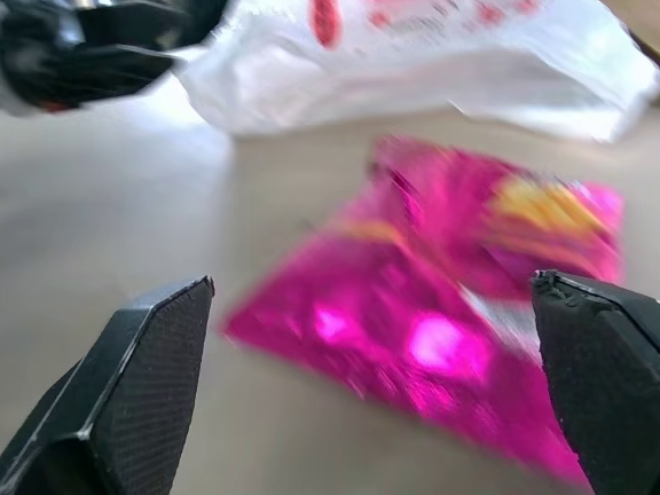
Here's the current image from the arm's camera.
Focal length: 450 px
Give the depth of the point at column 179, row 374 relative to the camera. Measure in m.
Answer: 0.080
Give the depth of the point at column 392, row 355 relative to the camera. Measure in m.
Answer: 0.139
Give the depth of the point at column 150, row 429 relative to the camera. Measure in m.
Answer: 0.067
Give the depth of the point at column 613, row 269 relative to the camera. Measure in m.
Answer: 0.172
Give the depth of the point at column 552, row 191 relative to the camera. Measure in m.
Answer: 0.206
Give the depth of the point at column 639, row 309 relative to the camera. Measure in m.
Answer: 0.071
